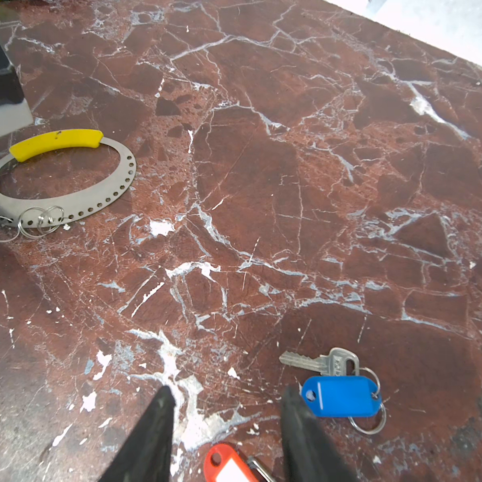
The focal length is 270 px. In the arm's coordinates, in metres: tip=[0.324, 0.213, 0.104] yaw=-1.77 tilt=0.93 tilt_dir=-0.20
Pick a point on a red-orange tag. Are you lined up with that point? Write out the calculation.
Red-orange tag: pixel (224, 466)
Going straight down, the gripper lands at: (221, 393)
Offset right in the picture ≈ 0.001 m
Offset up in the picture ≈ -0.036 m
Picture right, in the arm's axes = (cos(yaw), sin(yaw)) = (cos(-1.77), sin(-1.77)) = (-0.198, -0.980)
Picture up, in the arm's axes = (-sin(yaw), cos(yaw)) = (0.980, -0.198)
Move = offset right · picture right + offset up · picture up = 0.001 · (-0.198, -0.980) + (-0.036) · (0.980, -0.198) = (-0.035, 0.006) m
New position = tip + move = (0.324, 0.213) + (-0.035, 0.006) = (0.289, 0.219) m
Distance to move = √((-0.035)² + 0.006²) = 0.036 m
Lined up (within 0.02 m)? 0.036 ≥ 0.02, so no
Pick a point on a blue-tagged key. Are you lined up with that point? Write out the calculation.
Blue-tagged key: pixel (334, 395)
Going straight down, the gripper lands at: (221, 393)
Offset right in the picture ≈ 0.072 m
Offset up in the picture ≈ -0.002 m
Picture right, in the arm's axes = (cos(yaw), sin(yaw)) = (cos(-1.77), sin(-1.77)) = (-0.198, -0.980)
Picture up, in the arm's axes = (-sin(yaw), cos(yaw)) = (0.980, -0.198)
Move = offset right · picture right + offset up · picture up = 0.072 · (-0.198, -0.980) + (-0.002) · (0.980, -0.198) = (-0.016, -0.070) m
New position = tip + move = (0.324, 0.213) + (-0.016, -0.070) = (0.308, 0.143) m
Distance to move = √((-0.016)² + (-0.070)²) = 0.072 m
Lined up (within 0.02 m)? 0.072 ≥ 0.02, so no
